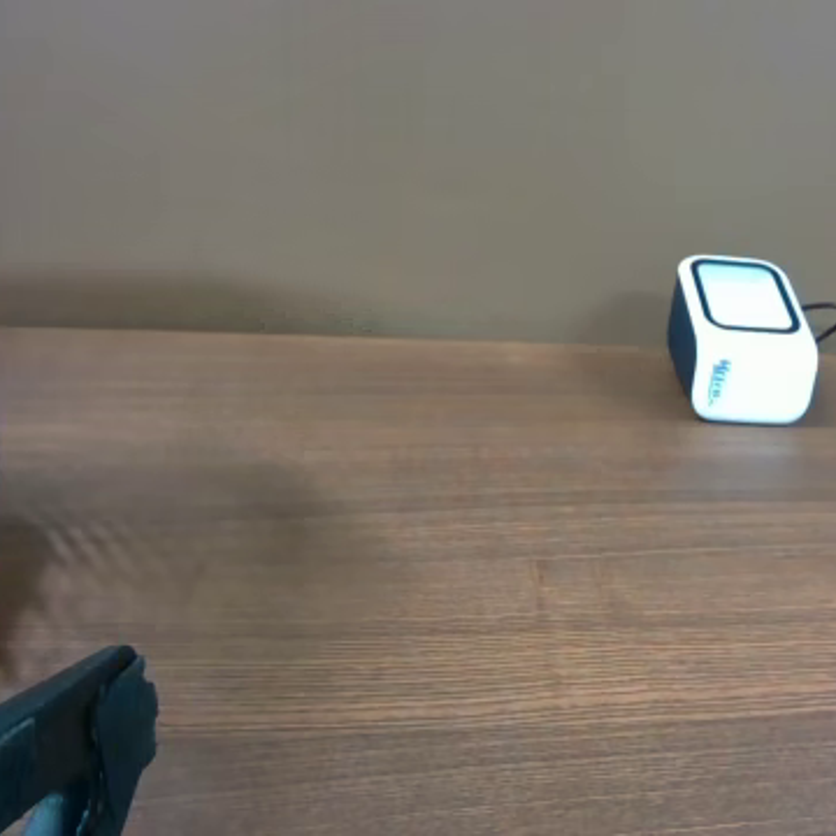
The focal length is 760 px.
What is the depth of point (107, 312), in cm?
60.1
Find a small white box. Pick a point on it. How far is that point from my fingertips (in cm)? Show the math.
Where the fingertips would meet: pixel (520, 686), depth ≈ 9.5 cm
Small white box: pixel (741, 340), depth ≈ 52.4 cm
Ahead = object depth − fingertip depth = 52.4 − 9.5 = 42.9 cm
Right of the fingertips ≈ 14.9 cm
Down from the fingertips ≈ -8.9 cm
Straight-line distance = √(ahead² + right² + down²) = √(42.9² + 14.9² + (-8.9)²) = 46.3 cm
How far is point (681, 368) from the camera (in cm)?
57.5
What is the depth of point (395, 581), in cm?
36.9
